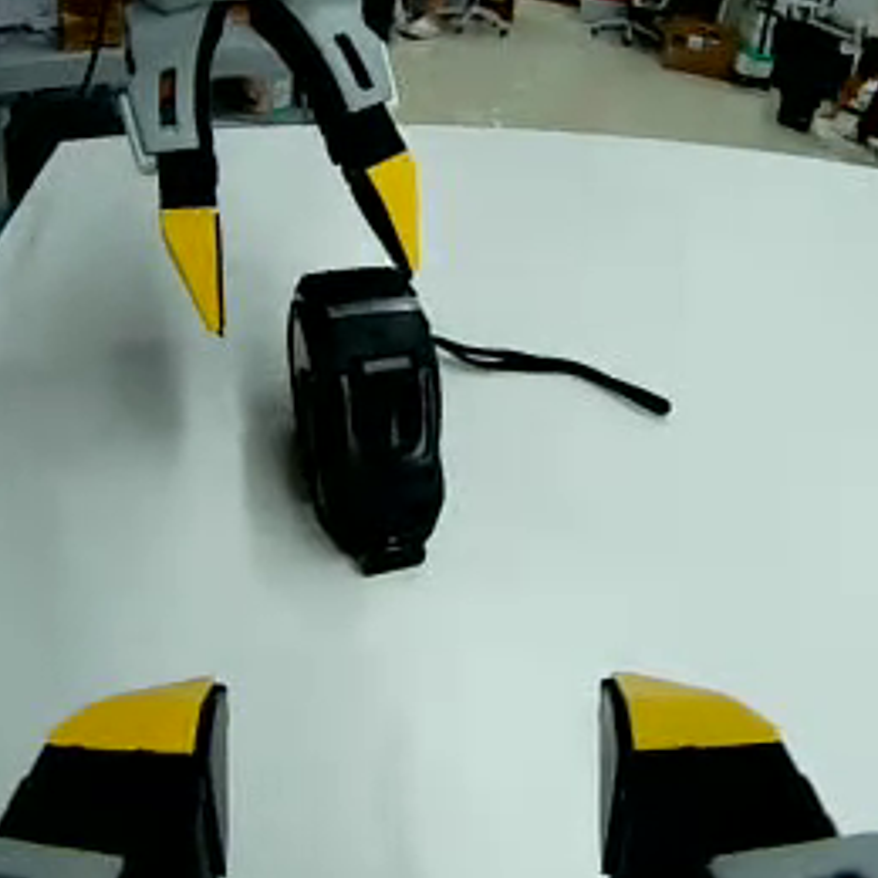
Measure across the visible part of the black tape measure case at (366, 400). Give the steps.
Real size ≈ 10.5 cm
Opposite edges: (354, 273), (383, 568)
Apparent size = √((383 - 354)² + (568 - 273)²) = 296 px
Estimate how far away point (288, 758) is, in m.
0.19
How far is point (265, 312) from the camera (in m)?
0.37
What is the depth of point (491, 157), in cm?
58.8
